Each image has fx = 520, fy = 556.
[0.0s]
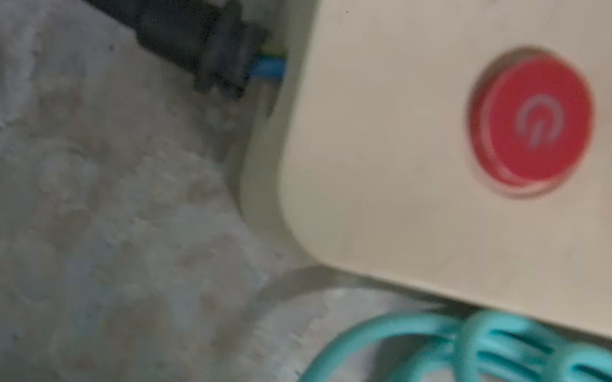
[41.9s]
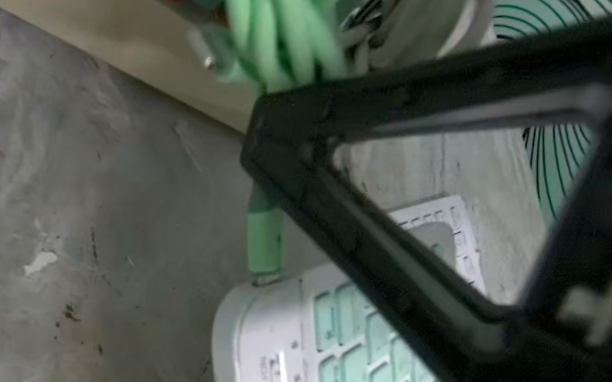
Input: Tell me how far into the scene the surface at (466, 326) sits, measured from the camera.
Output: 3.8 inches
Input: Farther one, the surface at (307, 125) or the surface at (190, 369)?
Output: the surface at (190, 369)
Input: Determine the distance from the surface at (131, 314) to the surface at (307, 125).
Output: 3.4 inches
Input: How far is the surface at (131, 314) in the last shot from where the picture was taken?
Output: 6.3 inches
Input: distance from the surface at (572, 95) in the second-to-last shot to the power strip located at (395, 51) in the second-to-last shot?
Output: 1.0 inches
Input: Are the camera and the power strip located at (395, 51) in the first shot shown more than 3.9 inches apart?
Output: no
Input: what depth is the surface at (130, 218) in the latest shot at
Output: 6.8 inches
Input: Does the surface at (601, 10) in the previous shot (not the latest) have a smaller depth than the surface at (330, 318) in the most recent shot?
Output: yes
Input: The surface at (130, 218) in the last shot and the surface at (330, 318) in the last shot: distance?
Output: 3.0 inches
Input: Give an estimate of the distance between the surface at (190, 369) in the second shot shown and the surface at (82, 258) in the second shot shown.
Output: 2.1 inches
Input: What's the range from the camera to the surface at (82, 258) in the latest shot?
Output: 6.1 inches
